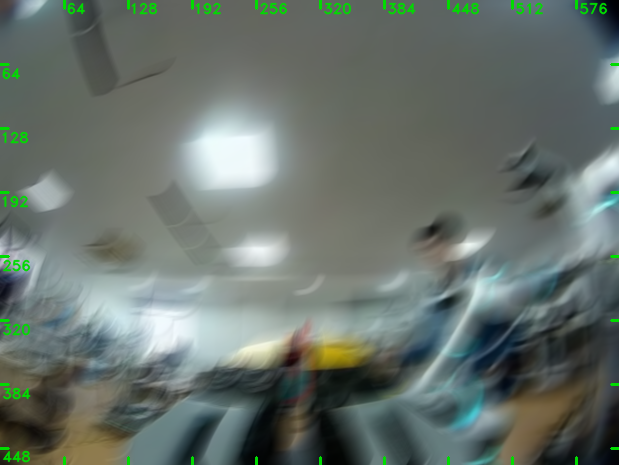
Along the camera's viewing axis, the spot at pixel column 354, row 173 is 2.17 m out.
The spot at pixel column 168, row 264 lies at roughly 3.75 m from the camera.
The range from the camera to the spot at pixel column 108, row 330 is 1.73 m.
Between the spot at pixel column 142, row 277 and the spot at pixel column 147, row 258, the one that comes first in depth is the spot at pixel column 147, row 258.
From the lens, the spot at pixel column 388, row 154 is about 1.95 m away.
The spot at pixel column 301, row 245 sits 3.37 m from the camera.
